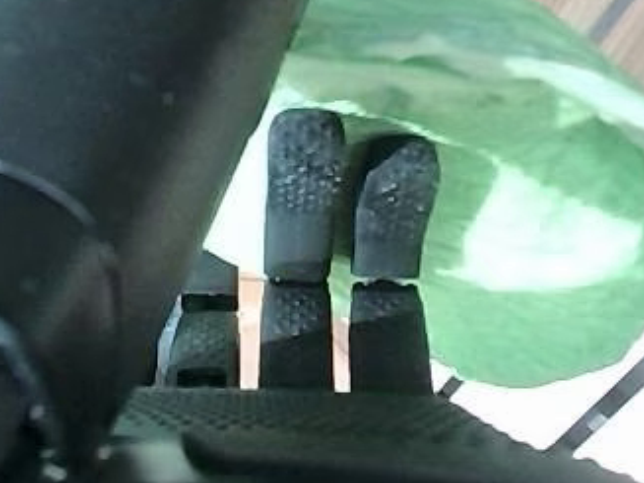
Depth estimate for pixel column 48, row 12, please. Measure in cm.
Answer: 5.8 cm
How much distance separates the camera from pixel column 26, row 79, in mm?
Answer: 54 mm
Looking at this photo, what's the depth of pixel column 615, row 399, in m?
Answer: 0.386 m
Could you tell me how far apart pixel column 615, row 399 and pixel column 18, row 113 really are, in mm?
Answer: 403 mm
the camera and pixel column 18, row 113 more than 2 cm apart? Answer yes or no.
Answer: yes
